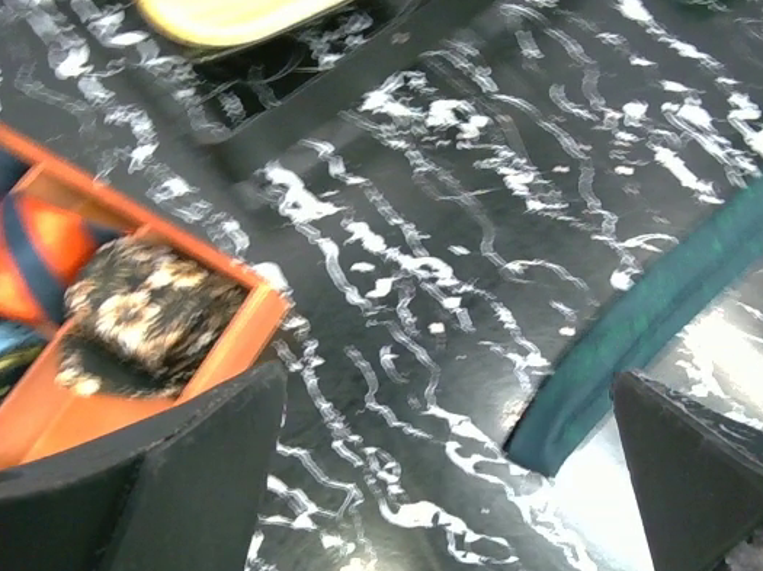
The width of the fabric at (x=151, y=310) is 3.2 in.
The photo places the fabric at (x=151, y=310) at a depth of 12.3 in.
